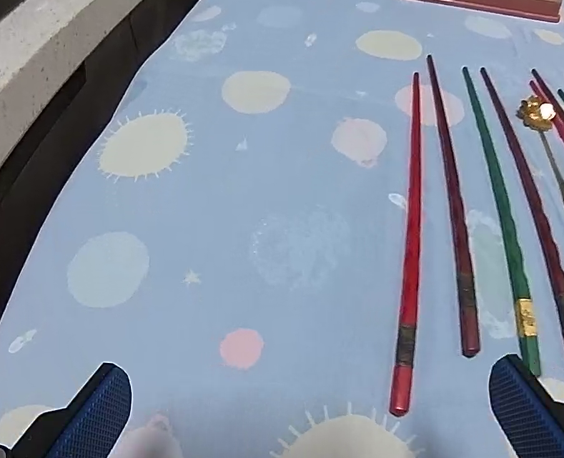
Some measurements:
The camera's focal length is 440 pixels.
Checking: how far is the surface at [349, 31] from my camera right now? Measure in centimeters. Around 34.6 cm
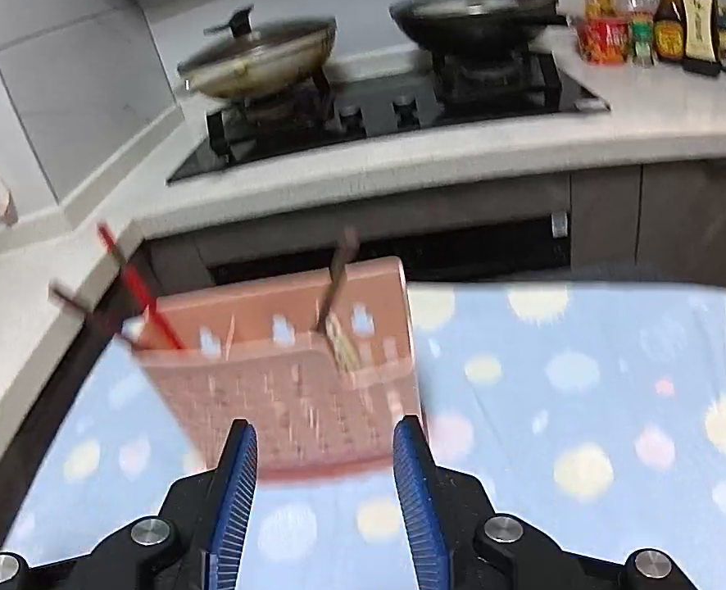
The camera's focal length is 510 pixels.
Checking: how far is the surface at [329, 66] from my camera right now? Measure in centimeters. Around 113.7 cm
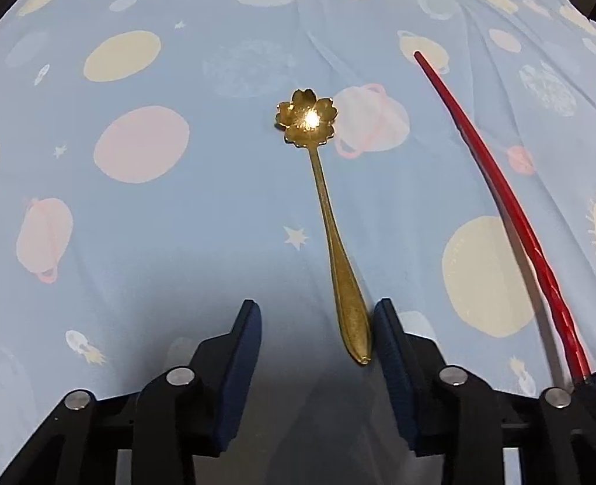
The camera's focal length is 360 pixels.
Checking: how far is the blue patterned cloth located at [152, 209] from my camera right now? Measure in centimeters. Around 14.2 cm
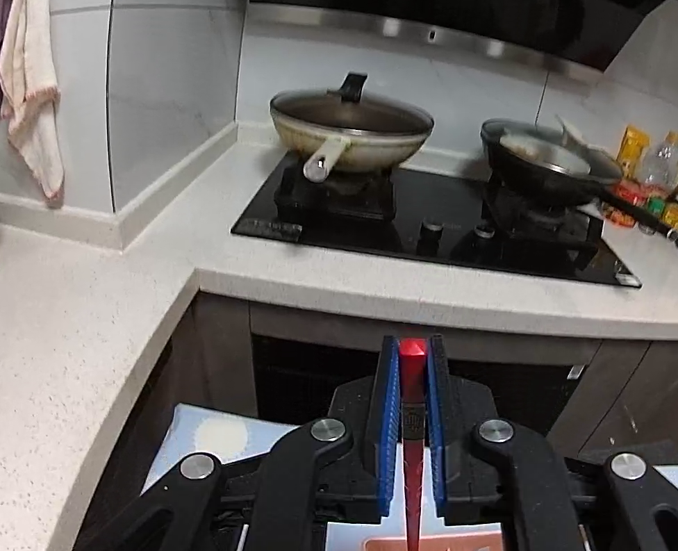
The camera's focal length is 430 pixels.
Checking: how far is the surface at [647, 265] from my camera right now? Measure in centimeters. Around 75.8 cm
